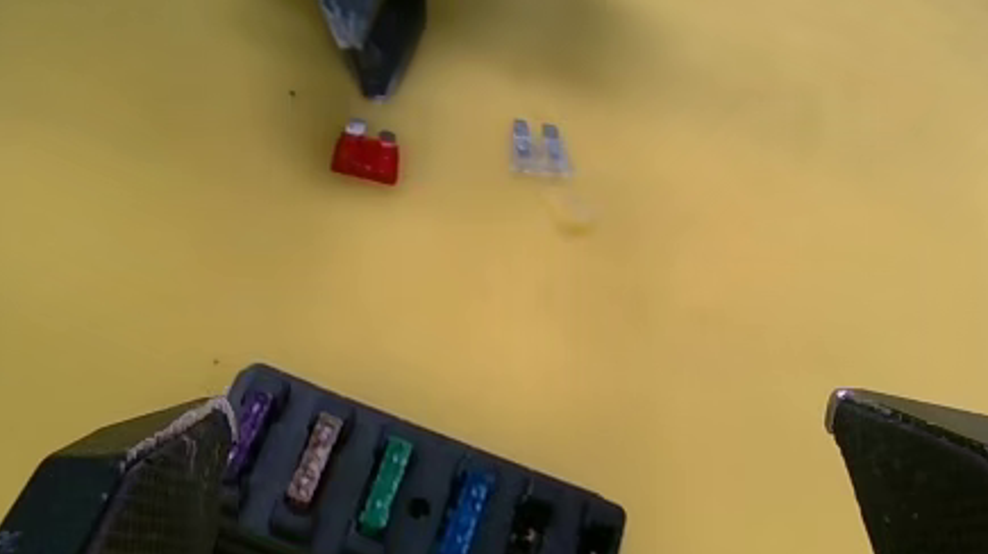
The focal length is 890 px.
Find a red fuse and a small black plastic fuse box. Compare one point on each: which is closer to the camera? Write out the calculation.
Red fuse: pixel (366, 157), depth ≈ 23.6 cm
Small black plastic fuse box: pixel (380, 532), depth ≈ 17.9 cm
Depths: 17.9 < 23.6
Closer: small black plastic fuse box
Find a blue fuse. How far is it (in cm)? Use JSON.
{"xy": [462, 521], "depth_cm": 18.5}
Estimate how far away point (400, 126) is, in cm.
25.1
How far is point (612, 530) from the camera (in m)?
0.194
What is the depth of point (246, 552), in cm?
17.9
